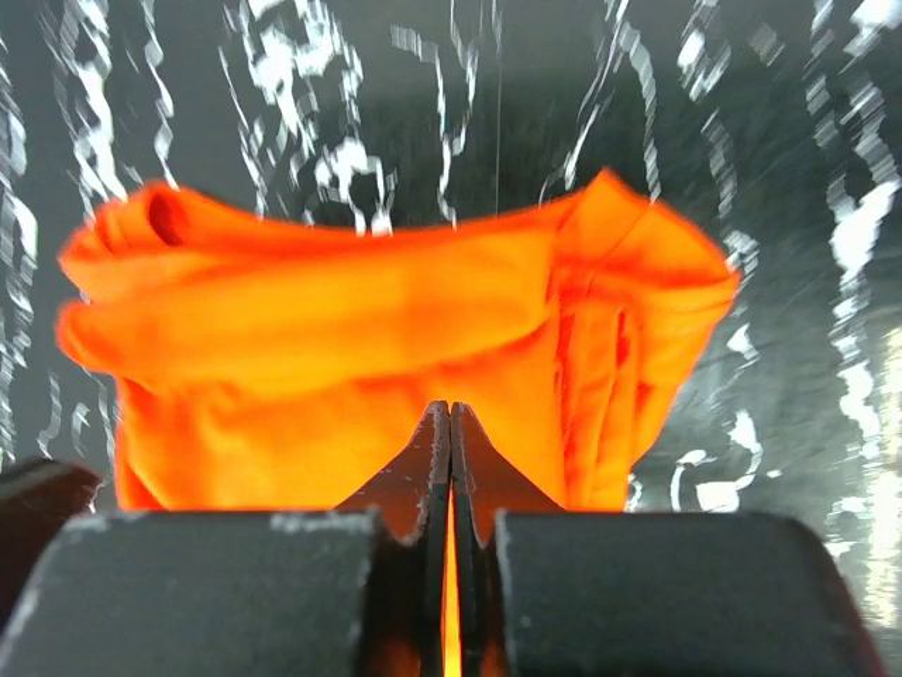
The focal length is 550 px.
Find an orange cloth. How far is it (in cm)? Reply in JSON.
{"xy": [276, 353], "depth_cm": 19.9}
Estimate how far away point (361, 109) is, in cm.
22.7
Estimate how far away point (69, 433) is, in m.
0.291
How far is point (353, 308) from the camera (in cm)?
19.7
